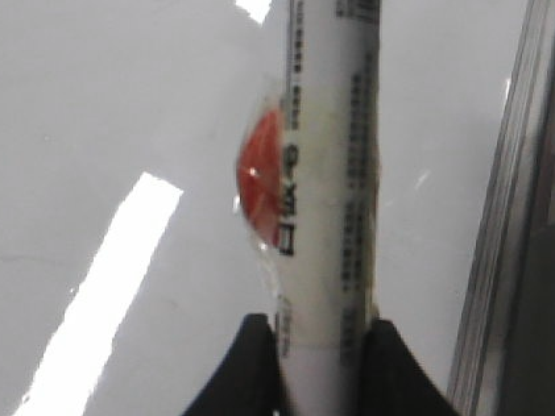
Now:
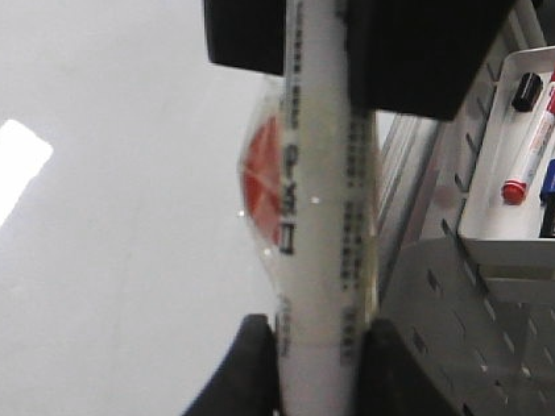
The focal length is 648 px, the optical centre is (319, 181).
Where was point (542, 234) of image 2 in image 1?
out of view
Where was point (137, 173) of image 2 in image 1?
hidden
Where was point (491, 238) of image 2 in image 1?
out of view
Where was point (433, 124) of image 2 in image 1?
[540, 122]
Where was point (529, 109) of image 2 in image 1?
out of view
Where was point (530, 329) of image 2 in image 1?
out of view
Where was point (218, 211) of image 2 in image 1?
hidden
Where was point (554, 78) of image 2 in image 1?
out of view
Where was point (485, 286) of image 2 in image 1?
out of view
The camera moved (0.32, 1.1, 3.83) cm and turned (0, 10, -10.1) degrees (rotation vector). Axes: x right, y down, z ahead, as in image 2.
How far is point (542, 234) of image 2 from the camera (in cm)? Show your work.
Same point in image 1: out of view, so can't triangulate
Depth by eye ≈ 41.4 cm
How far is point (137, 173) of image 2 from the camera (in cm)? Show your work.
Same point in image 1: hidden, so can't triangulate
Depth by eye ≈ 24.2 cm
